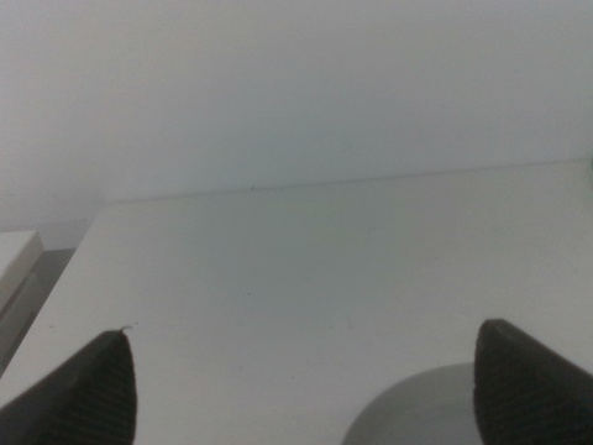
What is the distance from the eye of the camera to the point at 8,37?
1.836 ft

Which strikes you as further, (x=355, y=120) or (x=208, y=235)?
(x=355, y=120)

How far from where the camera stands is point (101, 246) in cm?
56.4

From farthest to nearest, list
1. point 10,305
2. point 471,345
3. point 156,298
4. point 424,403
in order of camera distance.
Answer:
point 10,305, point 156,298, point 471,345, point 424,403

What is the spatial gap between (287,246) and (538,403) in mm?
439

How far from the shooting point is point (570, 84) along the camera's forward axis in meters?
0.615

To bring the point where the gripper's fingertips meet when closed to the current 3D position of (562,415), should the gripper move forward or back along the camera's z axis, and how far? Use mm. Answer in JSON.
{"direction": "back", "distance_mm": 33}

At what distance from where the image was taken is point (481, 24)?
57.7 centimetres

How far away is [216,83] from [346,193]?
18.4 cm

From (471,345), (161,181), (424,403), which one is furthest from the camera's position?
(161,181)

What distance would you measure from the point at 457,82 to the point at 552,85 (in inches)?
4.14

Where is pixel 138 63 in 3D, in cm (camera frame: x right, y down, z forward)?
(-16.3, -16.4, 57.8)

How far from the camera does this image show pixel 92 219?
662 mm

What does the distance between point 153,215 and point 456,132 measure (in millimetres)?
350

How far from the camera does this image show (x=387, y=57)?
0.587 m

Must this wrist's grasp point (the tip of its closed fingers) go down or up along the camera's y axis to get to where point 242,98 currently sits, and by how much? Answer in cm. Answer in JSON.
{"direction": "up", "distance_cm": 16.5}

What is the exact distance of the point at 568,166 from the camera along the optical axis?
640 millimetres

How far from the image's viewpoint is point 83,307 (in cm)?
46.9

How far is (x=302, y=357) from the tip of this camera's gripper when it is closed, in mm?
279

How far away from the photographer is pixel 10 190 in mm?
641

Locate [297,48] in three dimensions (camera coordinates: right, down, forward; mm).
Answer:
(1, -179, 578)

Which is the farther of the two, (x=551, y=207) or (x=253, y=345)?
(x=551, y=207)

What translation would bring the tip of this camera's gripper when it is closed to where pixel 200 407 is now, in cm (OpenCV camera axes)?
(-6.3, 8.7, 23.8)

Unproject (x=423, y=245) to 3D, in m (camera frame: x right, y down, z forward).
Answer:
(0.115, 0.021, 0.510)

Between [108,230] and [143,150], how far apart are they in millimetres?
99

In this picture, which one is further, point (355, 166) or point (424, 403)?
point (355, 166)

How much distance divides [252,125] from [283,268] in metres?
0.194
